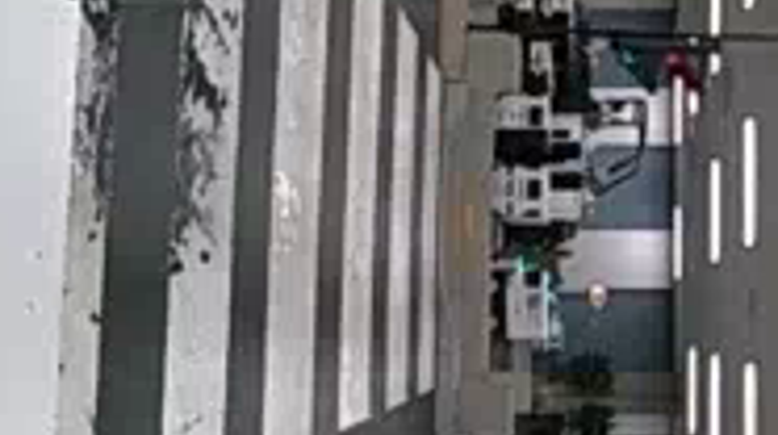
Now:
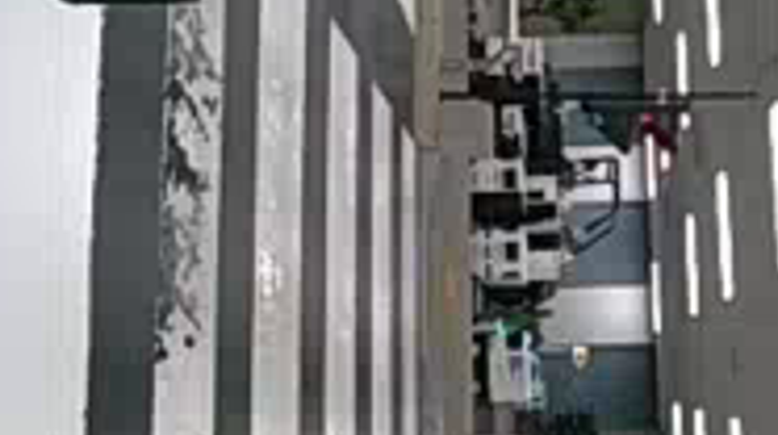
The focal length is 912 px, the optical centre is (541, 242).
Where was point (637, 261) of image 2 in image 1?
[661, 205]
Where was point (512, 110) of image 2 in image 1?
[540, 46]
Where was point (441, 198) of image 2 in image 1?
[464, 133]
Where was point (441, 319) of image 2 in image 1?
[460, 254]
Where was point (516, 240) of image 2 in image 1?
[539, 178]
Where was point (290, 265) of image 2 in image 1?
[309, 190]
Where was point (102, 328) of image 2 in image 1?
[117, 237]
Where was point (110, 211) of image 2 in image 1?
[127, 120]
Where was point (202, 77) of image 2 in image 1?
out of view
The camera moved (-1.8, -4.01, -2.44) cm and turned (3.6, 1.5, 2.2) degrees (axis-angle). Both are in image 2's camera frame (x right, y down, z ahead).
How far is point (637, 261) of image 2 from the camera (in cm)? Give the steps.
In image 1: (661, 205)
Lens distortion: small
With the camera's turn undone = (661, 205) rotated by (-3.6, -1.5, -2.2) degrees = (636, 258)
Disparity in y = 258 − 261 = -3 px, too small to triangulate
Estimated depth ≈ 1335.4 cm
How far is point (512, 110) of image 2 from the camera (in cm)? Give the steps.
In image 1: (540, 46)
Lens distortion: small
With the camera's turn undone = (540, 46) rotated by (-3.6, -1.5, -2.2) degrees = (510, 106)
Disparity in y = 106 − 110 = -4 px, too small to triangulate
Estimated depth ≈ 929.9 cm
